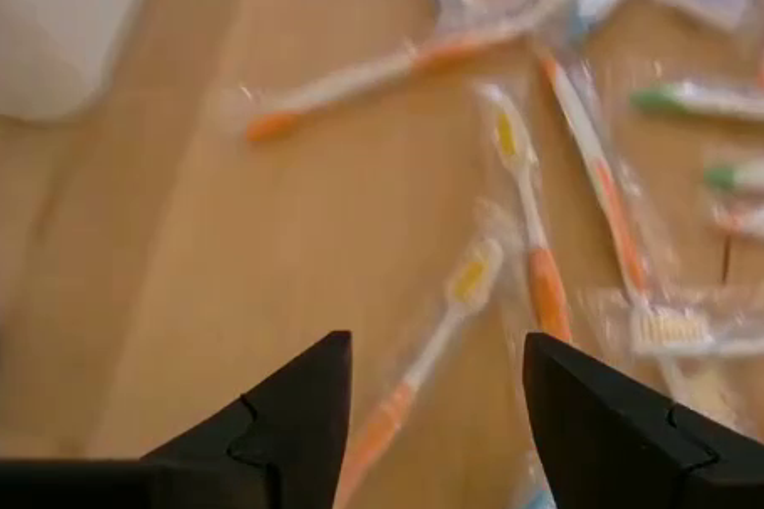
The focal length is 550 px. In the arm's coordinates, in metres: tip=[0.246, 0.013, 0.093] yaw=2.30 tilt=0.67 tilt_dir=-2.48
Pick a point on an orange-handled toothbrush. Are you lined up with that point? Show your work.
Orange-handled toothbrush: pixel (435, 338)
Going straight down, the gripper lands at: (400, 395)
Offset right in the picture: about 0.014 m
Offset up in the picture: about 0.022 m
Picture right, in the arm's axes = (cos(yaw), sin(yaw)) = (cos(2.30), sin(2.30)) = (-0.666, 0.746)
Picture up, in the arm's axes = (-sin(yaw), cos(yaw)) = (-0.746, -0.666)
Move = offset right * picture right + offset up * picture up = 0.014 * (-0.666, 0.746) + 0.022 * (-0.746, -0.666) = (-0.026, -0.004) m
Goal = tip + move = (0.246, 0.013) + (-0.026, -0.004) = (0.220, 0.009) m
Length of the move = sqrt((-0.026)^2 + (-0.004)^2) = 0.026 m
Lined up (within 0.02 m)? 0.026 >= 0.02, so no
